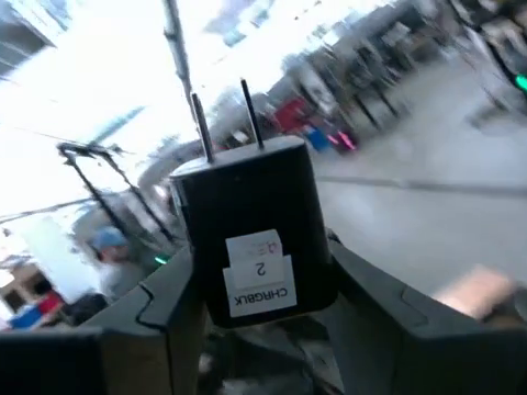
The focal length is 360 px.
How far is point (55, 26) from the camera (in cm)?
226.1
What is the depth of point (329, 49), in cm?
490.6
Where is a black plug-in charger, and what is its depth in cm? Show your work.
Position in the image: (245, 193)
Edges: (182, 219), (315, 187)
Span in the image = sqrt((315 - 182)^2 + (219 - 187)^2) = 137 px
True span ≈ 2.9 cm
Depth = focal length * true span / span in the image = 360 * 2.9 / 137 = 7.6 cm
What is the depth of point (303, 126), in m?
5.081
